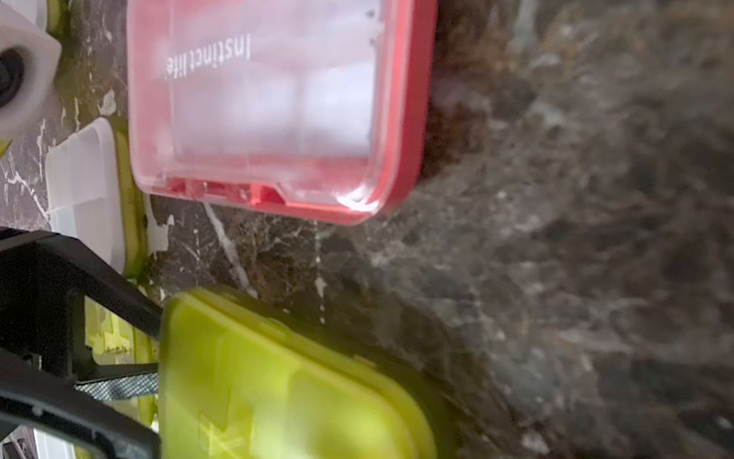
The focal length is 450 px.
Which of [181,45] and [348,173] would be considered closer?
[348,173]

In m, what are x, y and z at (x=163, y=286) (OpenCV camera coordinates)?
(-0.090, 0.023, 0.185)

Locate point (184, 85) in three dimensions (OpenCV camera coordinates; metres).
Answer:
(-0.060, -0.044, 0.144)

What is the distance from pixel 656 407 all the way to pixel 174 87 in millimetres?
146

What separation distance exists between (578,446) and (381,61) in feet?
0.24

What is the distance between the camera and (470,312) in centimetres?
10.0

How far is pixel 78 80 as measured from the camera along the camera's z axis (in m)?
0.23

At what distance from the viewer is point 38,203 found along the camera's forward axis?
30.2 cm

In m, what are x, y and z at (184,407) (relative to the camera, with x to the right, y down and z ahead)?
(-0.058, 0.053, 0.131)

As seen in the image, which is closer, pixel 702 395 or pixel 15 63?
pixel 702 395

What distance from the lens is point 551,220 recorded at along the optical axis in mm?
91

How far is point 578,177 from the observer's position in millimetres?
88

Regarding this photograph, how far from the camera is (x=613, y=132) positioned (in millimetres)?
85

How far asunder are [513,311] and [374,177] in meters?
0.04

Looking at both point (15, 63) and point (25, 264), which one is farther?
point (25, 264)

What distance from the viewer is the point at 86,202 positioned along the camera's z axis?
0.19 meters

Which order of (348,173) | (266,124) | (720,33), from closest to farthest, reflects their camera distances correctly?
(720,33)
(348,173)
(266,124)

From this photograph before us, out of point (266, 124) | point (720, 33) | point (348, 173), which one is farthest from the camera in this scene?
point (266, 124)

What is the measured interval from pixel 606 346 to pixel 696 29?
46 mm

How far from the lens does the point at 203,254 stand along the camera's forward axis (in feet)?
0.54

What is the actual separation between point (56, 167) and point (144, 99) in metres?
0.11

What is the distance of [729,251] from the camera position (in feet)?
0.25
